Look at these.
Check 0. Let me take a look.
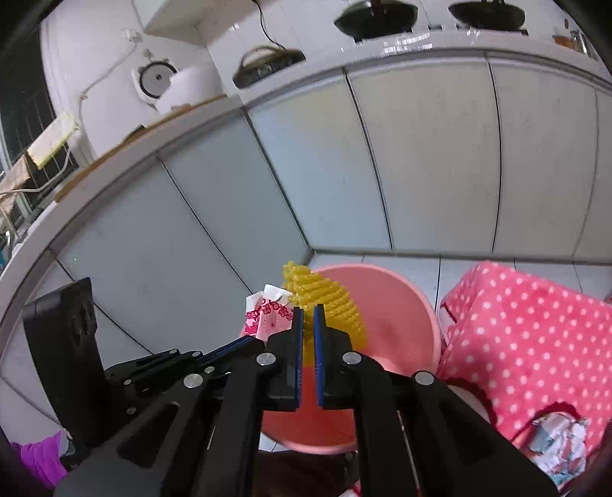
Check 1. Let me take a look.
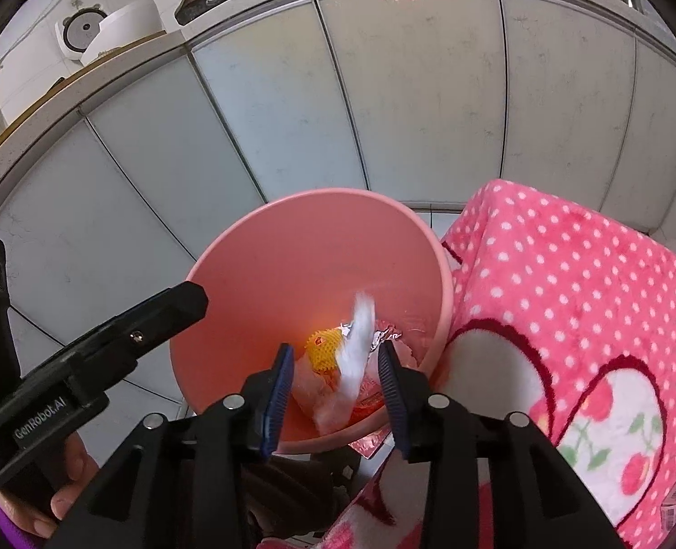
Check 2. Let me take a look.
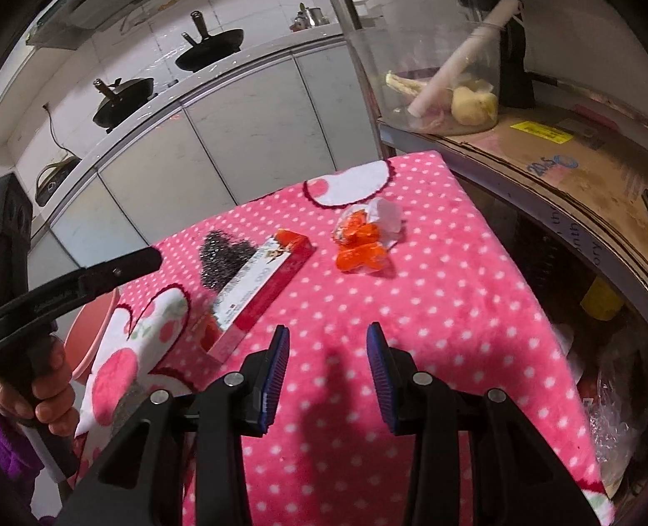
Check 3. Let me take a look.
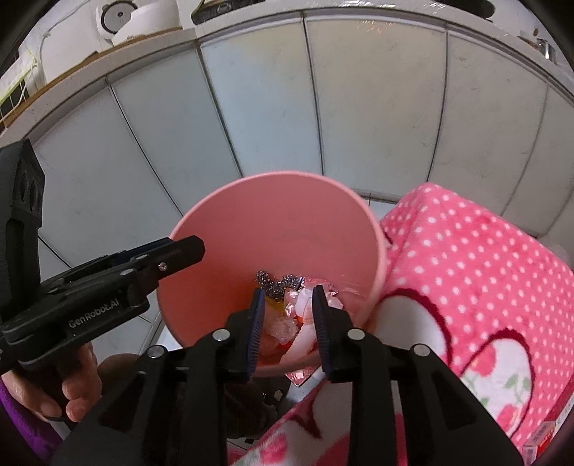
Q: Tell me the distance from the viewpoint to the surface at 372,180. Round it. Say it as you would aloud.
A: Seventy-six centimetres.
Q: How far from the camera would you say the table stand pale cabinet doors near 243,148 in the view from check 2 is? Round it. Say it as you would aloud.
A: Seventy-eight centimetres.
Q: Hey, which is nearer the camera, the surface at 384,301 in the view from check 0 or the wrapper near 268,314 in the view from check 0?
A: The wrapper near 268,314 in the view from check 0.
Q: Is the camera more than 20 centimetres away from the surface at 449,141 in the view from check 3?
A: Yes.
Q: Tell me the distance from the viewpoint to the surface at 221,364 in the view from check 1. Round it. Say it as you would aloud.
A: Twenty-three centimetres.
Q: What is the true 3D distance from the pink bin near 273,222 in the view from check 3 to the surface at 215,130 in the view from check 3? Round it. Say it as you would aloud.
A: Sixty-three centimetres.
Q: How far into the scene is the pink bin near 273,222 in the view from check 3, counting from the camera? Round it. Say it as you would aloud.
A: Thirty centimetres.
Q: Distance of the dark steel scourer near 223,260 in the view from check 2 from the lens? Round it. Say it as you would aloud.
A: Twenty-two centimetres.
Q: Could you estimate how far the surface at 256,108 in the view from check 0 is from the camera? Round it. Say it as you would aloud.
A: Sixty-eight centimetres.
